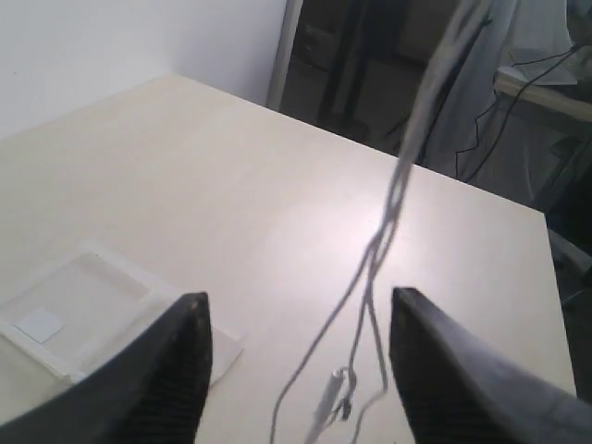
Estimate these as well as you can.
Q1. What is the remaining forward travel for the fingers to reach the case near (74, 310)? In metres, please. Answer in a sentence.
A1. Projected onto the approach axis, the distance from the fingertips to the case near (74, 310) comes to 0.222 metres.

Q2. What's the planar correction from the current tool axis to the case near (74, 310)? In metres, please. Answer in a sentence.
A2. The alignment correction needed for the case near (74, 310) in the gripper frame is 0.182 metres left and 0.145 metres down.

